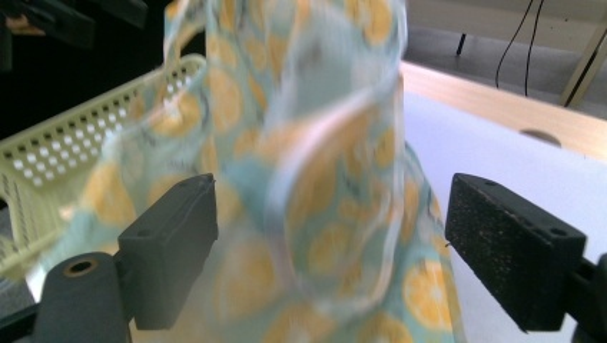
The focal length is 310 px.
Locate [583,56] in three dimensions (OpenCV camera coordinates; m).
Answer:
(1.045, -0.428, 1.153)

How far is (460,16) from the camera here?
1.353 metres

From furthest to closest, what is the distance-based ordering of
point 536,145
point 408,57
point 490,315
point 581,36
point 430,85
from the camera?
point 408,57 → point 581,36 → point 430,85 → point 536,145 → point 490,315

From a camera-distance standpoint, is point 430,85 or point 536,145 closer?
point 536,145

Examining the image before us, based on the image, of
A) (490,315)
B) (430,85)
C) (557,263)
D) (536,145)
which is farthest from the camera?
(430,85)

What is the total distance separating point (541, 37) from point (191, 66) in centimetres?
137.6

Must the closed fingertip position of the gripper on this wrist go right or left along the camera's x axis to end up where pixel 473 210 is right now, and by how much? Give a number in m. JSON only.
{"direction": "right", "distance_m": 0.039}

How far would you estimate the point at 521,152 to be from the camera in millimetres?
343

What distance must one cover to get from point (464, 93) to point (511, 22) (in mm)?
1091

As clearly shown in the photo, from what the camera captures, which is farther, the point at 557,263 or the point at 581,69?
the point at 581,69

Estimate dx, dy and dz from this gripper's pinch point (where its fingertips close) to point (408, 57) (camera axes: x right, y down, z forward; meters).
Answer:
(0.610, -0.670, 1.702)

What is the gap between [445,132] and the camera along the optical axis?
0.382 metres

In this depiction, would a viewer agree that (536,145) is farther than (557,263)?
Yes

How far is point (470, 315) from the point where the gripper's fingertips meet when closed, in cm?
20.5

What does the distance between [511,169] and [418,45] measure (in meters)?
1.801

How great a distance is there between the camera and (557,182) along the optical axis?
31.0 cm

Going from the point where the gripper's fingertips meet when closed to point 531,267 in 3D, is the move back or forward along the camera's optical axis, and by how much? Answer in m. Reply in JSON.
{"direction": "back", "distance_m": 0.045}

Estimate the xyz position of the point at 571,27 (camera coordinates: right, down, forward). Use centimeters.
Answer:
(97.9, -52.2, 112.6)

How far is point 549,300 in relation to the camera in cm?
6.6

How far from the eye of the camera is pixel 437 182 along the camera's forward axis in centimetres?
33.7

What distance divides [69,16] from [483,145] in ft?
1.332

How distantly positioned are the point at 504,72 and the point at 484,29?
1.064ft

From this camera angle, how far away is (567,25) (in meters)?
1.130

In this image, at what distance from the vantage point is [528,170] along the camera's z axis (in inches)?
12.83

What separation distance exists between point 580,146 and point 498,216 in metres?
0.397

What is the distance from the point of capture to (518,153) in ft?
1.126

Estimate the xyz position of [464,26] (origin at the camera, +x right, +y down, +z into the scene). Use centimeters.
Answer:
(71.3, -64.0, 136.4)
